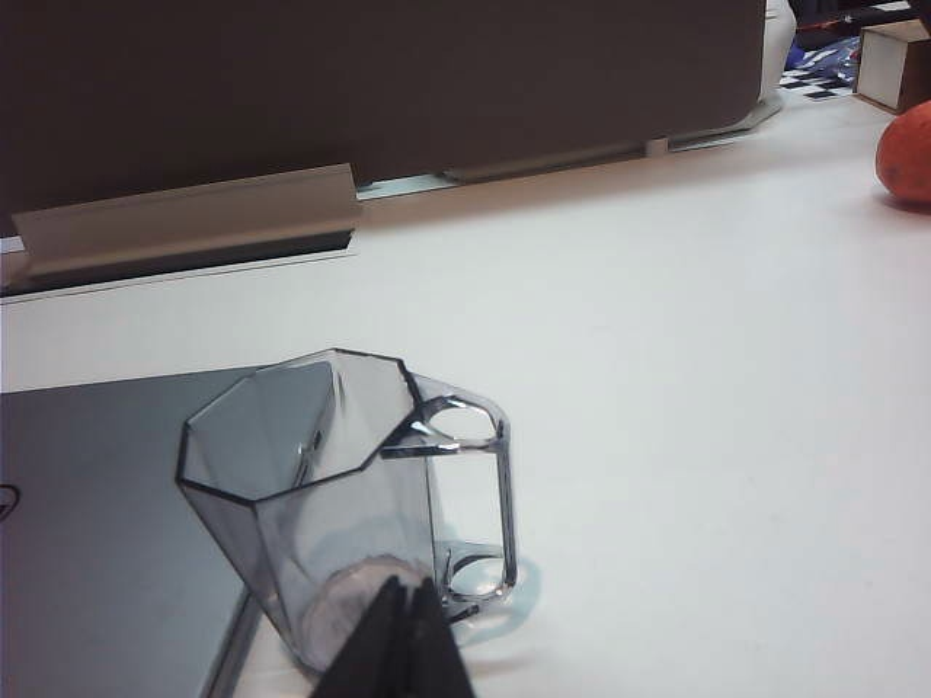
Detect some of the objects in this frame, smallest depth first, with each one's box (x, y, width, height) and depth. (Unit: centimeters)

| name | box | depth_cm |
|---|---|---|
| clear plastic mug | [176, 349, 340, 323] | 22.2 |
| gray laptop | [0, 369, 256, 329] | 27.9 |
| black monitor | [0, 0, 765, 212] | 66.3 |
| cardboard box | [855, 20, 76, 93] | 69.4 |

